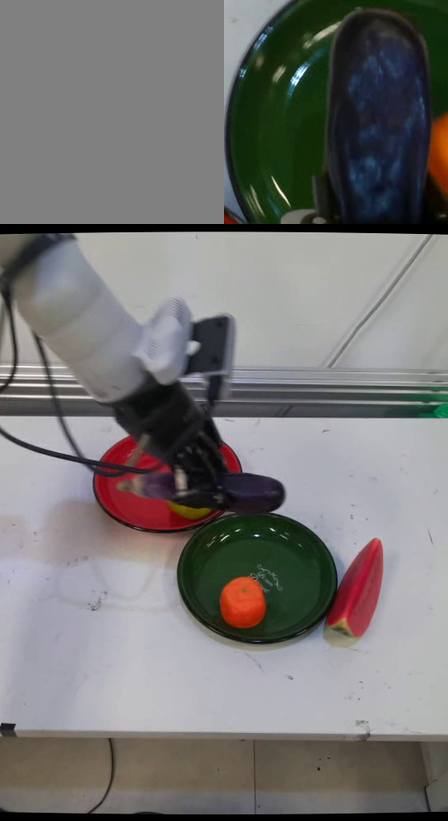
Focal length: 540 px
The range from the camera to the green plate at column 284, row 119 is 37.2 cm.
Straight-line distance, the green plate at column 284, row 119 to the eggplant at column 377, row 127: 21.9 cm.
In the real scene, the surface at column 383, row 86 and the surface at column 400, row 4 are separated by 22.7 cm, point to point.
Behind the eggplant at column 377, row 127, at a greater camera distance, sits the surface at column 324, row 37, by 21.9 cm.
distance from the surface at column 392, row 116 to the surface at column 272, row 22 is roughly 21.8 cm
By my estimate, the surface at column 400, row 4 is 37.4 cm from the camera.
